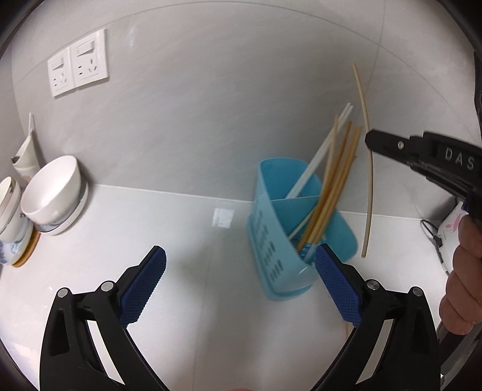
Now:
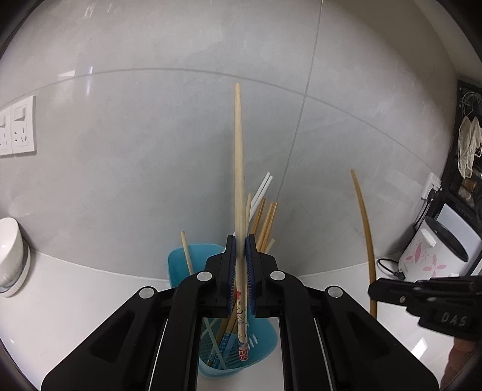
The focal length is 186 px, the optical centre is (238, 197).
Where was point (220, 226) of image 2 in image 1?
[305, 142]
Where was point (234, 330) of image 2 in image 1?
[316, 239]
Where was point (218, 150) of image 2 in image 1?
[309, 75]
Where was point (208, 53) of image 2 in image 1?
out of view
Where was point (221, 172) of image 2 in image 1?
[310, 95]
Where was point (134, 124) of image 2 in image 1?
[231, 45]
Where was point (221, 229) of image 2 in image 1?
[302, 148]
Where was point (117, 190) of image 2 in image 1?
[206, 105]
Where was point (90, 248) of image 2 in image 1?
[161, 168]
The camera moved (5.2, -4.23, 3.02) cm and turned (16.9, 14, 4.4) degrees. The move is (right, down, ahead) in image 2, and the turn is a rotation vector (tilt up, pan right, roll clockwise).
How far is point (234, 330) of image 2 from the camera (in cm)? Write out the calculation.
Match in image 1: (316, 239)
Lens distortion: too large to triangulate
Depth by eye ~ 17.4 cm
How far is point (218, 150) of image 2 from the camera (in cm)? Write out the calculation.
Match in image 1: (309, 75)
Lens distortion: too large to triangulate
Depth by eye ~ 21.1 cm
